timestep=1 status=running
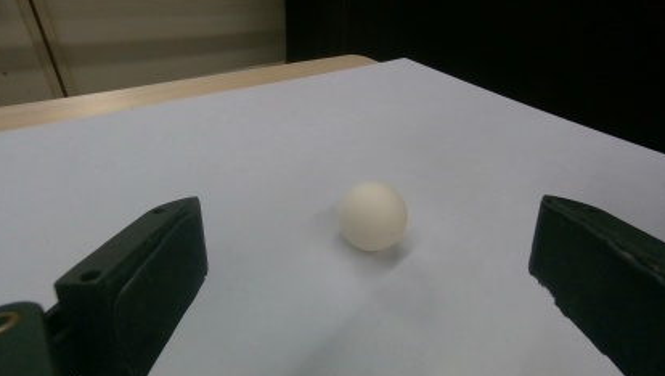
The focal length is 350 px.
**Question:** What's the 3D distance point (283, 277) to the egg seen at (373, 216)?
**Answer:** 5.8 cm.

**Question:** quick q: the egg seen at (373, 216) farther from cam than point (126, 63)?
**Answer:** No.

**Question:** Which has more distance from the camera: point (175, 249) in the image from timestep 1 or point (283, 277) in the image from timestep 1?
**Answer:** Point (283, 277) in the image from timestep 1.

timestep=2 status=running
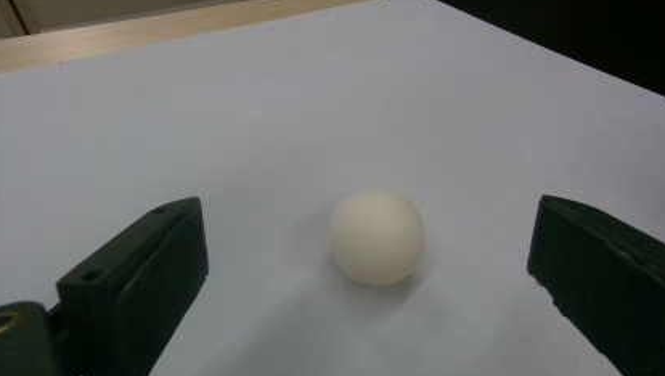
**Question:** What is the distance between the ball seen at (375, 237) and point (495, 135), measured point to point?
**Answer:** 16.1 cm.

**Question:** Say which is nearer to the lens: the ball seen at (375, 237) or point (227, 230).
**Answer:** The ball seen at (375, 237).

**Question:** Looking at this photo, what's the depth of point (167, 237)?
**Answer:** 6.4 cm.

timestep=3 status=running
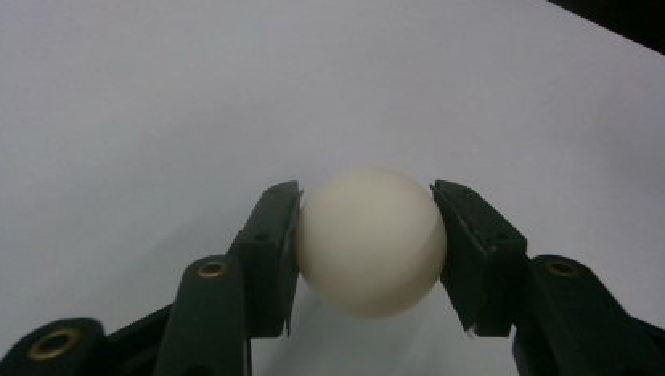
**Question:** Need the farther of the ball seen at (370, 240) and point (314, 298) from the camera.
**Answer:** Point (314, 298).

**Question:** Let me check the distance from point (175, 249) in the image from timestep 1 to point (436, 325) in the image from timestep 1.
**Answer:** 14.4 cm.

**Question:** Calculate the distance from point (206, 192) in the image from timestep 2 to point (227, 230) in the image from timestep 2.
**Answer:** 2.7 cm.

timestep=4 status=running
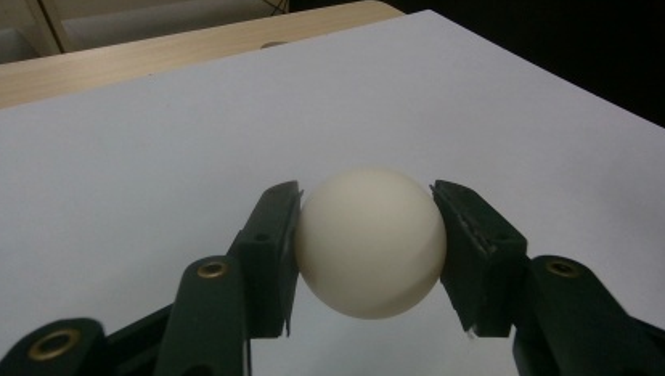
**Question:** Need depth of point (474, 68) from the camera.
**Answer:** 39.8 cm.

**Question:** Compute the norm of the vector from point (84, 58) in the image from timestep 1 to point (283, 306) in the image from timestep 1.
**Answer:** 139.6 cm.

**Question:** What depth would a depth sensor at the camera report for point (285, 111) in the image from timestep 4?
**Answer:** 29.0 cm.

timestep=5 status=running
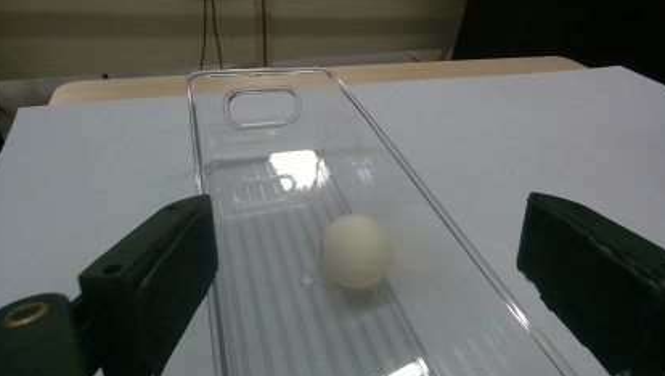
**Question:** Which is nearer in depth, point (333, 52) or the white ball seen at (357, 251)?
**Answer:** The white ball seen at (357, 251).

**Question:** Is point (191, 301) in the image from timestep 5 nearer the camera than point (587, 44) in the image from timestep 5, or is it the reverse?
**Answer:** Point (191, 301) in the image from timestep 5.

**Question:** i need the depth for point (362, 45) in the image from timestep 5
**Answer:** 159.8 cm.

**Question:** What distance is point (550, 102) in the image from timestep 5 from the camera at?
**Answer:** 43.2 cm.

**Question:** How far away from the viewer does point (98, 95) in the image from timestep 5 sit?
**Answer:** 37.8 cm.

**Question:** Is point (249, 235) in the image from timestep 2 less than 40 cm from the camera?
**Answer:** Yes.

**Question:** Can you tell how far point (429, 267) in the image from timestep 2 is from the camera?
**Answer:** 16.3 cm.

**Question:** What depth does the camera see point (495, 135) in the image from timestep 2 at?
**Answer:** 24.4 cm.

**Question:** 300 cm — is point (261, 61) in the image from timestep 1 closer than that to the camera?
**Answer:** Yes.

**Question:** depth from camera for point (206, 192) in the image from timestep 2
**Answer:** 17.7 cm.

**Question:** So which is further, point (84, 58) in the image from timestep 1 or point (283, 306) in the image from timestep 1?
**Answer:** Point (84, 58) in the image from timestep 1.

